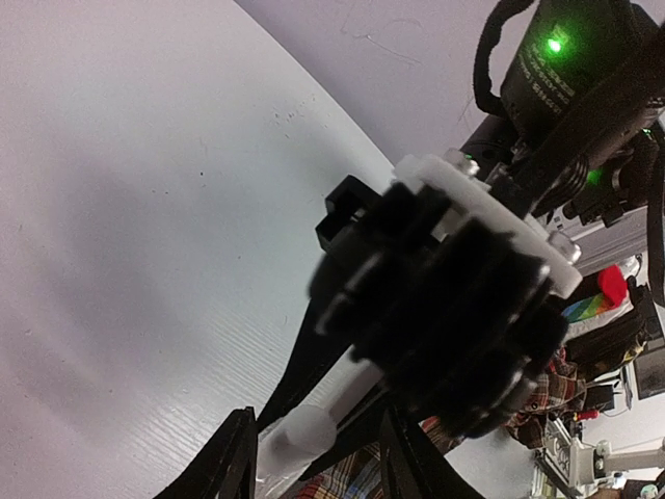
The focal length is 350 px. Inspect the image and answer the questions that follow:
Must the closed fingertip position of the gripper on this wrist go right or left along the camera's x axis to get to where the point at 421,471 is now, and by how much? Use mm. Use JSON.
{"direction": "right", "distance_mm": 20}

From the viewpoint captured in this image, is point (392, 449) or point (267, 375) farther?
point (267, 375)

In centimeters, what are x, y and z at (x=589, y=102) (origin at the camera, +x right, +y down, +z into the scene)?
(8.4, -4.4, 8.4)

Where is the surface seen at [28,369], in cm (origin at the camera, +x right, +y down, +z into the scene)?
(-19.8, 8.5, 17.0)

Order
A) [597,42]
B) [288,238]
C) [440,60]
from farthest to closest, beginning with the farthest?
1. [440,60]
2. [288,238]
3. [597,42]

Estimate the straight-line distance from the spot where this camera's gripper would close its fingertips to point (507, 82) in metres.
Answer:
0.14

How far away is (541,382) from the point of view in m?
0.51

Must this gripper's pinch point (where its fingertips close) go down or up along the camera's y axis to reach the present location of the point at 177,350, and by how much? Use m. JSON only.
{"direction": "down", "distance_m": 0.032}

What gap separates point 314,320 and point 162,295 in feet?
0.62

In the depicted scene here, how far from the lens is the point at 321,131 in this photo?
0.50 m

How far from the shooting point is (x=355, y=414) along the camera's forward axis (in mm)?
113

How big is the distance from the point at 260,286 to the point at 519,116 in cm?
26.9

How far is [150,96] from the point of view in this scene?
0.32m

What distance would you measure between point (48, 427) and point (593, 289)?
1552mm

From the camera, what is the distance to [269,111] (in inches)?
17.33

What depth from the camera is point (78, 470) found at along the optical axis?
0.16 meters

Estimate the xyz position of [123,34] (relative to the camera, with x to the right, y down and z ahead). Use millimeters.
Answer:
(-236, -244, 320)

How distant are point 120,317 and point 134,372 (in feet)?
0.14

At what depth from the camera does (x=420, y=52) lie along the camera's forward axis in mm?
493

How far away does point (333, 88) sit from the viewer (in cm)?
57.4

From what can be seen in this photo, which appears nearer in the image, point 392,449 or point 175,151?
point 392,449

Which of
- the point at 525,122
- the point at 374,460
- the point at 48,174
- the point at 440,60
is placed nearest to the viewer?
the point at 525,122

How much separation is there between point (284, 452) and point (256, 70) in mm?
480

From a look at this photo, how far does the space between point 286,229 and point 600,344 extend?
1356mm

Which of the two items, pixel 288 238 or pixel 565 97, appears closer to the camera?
pixel 565 97

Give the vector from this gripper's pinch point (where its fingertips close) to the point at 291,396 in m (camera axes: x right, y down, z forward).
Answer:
(-0.012, 0.004, 0.027)

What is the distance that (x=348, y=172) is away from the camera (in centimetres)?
50.5
